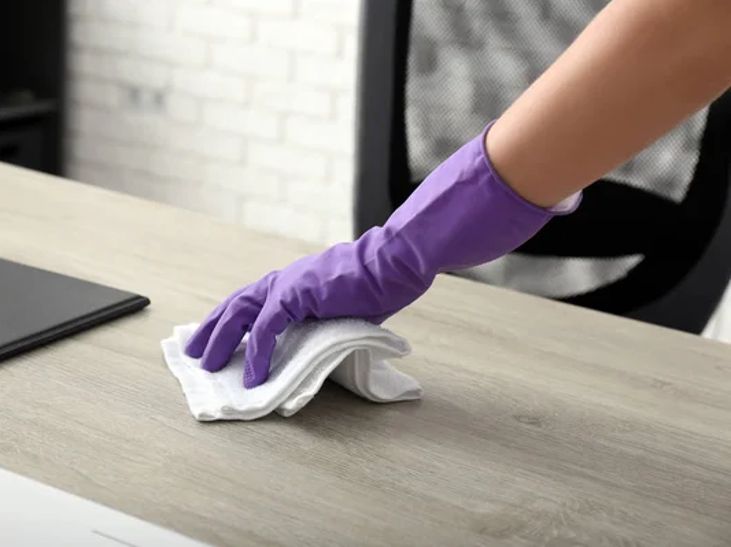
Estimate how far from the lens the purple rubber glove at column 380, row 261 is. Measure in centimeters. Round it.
128

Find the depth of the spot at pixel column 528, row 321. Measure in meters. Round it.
1.49

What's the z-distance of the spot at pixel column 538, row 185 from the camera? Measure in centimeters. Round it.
123

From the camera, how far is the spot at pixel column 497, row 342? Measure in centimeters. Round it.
143

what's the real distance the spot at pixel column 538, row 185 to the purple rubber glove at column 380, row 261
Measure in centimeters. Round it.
13

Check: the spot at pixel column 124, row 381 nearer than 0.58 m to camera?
no

